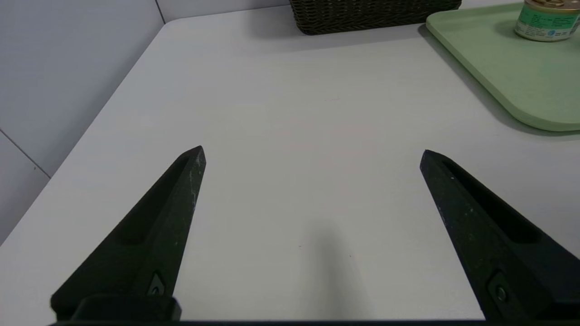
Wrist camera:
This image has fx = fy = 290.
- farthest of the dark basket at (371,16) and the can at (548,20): The dark basket
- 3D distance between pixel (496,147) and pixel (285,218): 18.3 centimeters
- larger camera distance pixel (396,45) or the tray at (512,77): Pixel (396,45)
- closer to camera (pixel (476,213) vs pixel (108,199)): Pixel (476,213)
